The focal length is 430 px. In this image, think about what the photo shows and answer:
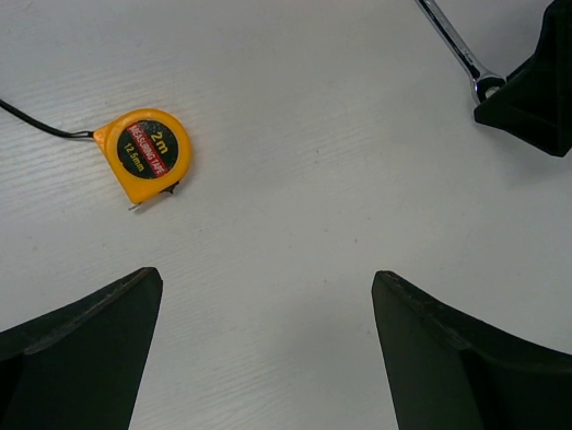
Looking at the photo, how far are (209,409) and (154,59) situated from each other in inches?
10.12

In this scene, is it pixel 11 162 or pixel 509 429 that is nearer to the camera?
pixel 509 429

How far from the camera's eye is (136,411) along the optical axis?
29.9 cm

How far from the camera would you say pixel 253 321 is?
31.6 centimetres

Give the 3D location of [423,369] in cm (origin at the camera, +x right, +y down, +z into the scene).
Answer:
(3.2, 3.6, 9.8)

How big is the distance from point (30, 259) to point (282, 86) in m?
0.22

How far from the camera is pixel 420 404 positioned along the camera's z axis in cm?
10.1

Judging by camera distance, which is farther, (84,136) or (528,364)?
(84,136)

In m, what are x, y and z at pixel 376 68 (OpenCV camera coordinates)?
(0.071, -0.114, 0.337)

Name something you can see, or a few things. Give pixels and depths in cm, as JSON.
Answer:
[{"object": "black strap", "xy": [31, 119], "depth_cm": 28.8}, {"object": "yellow-black tape measure", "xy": [147, 154], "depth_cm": 28.6}]

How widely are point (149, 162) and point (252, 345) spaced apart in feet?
0.49

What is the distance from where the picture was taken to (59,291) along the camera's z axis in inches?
11.48

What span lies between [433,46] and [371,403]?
11.35 inches

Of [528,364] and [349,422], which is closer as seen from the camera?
[528,364]

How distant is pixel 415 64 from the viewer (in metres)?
0.34

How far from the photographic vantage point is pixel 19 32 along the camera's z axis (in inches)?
11.42

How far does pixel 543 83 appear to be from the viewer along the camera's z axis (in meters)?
0.27

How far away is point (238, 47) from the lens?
318 millimetres
